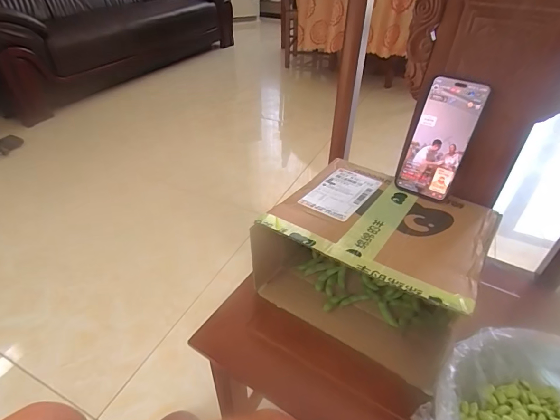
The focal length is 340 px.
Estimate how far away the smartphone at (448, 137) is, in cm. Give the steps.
Edge pixels: (462, 79), (413, 194)
Physical size parallel to the image plane: about 17.1 cm
Apparent size = sqrt((462 - 413)^2 + (194 - 79)^2) = 125 px
Depth = focal length * physical size / apparent size = 340 * 17.1 / 125 = 46.5 cm
